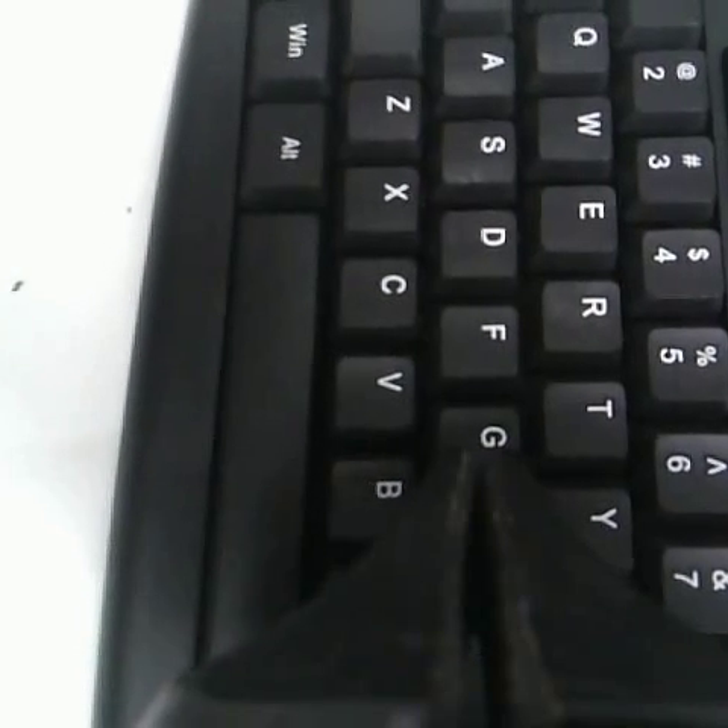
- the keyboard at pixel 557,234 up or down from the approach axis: Up.
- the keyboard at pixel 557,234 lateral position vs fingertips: Right 1.6 centimetres.
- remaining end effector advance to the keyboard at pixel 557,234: 4.0 centimetres.
